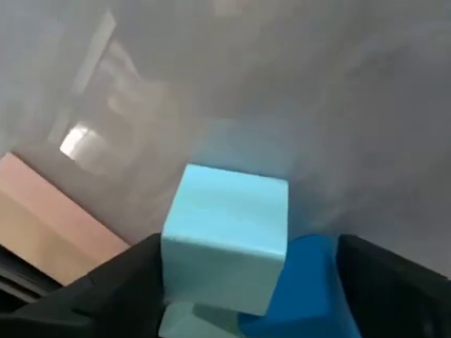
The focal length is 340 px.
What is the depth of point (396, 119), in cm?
8.5
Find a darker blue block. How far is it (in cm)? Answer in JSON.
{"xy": [309, 295], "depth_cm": 9.6}
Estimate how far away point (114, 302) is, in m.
0.068
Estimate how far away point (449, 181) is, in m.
0.093
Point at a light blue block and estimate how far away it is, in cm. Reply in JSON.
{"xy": [224, 237], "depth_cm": 8.0}
